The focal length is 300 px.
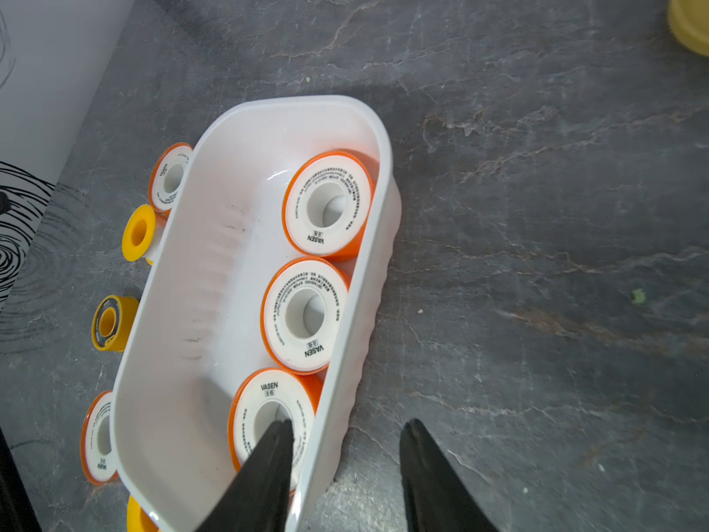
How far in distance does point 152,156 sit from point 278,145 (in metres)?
0.240

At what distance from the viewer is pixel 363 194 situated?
19.6 cm

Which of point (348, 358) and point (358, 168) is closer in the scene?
point (348, 358)

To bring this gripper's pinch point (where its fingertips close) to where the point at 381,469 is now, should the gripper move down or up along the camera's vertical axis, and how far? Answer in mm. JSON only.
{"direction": "down", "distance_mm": 65}

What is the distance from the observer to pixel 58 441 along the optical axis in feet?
1.075

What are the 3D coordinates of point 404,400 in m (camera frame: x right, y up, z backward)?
(0.030, -0.077, -0.185)

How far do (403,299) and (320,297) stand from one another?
0.179 ft

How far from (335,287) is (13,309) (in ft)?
1.928

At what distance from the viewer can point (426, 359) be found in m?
0.185

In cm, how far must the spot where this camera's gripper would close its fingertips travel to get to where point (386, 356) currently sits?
10.3

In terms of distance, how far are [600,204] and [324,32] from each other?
266mm

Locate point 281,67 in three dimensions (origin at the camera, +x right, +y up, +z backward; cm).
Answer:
(-7.5, 18.7, -29.7)

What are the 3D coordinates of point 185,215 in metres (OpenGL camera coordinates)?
(-0.127, 0.036, -0.219)

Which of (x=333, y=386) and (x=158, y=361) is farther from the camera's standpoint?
(x=158, y=361)

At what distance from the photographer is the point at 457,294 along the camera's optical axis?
0.186 metres

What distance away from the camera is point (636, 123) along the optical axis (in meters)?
0.166

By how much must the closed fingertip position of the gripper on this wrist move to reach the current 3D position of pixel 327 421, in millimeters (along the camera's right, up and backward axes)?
(-10, -19, -47)

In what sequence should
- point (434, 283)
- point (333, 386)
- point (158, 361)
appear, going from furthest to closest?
point (158, 361) > point (434, 283) > point (333, 386)

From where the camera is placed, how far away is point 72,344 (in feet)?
1.173

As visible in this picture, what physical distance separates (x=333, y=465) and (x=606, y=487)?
133mm

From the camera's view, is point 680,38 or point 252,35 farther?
point 252,35

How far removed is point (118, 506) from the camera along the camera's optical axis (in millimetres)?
268

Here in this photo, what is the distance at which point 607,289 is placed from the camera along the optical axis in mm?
156

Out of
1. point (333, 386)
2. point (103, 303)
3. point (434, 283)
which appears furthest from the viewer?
point (103, 303)

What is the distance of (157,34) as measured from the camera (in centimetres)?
42.9

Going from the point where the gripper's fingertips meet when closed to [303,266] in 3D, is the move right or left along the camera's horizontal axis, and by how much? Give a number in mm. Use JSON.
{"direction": "left", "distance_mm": 33}

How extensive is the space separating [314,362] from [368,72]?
0.721 ft
